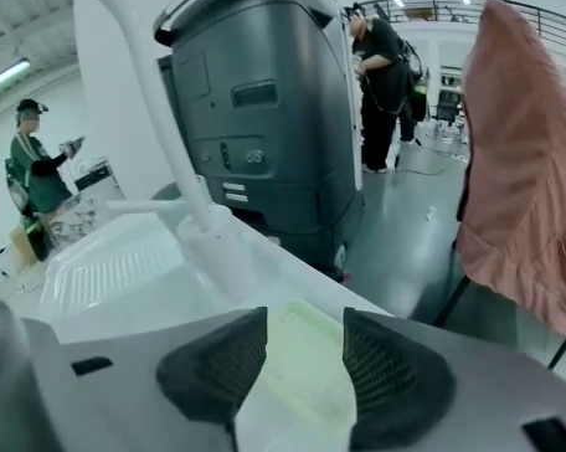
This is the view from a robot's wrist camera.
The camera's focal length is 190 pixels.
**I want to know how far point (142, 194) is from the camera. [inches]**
24.3 inches

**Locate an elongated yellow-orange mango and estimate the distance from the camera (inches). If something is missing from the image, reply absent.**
absent

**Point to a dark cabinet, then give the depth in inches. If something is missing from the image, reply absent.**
(271, 94), 15.0 inches

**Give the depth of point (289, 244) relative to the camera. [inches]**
25.6 inches

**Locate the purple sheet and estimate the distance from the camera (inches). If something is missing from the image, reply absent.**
absent

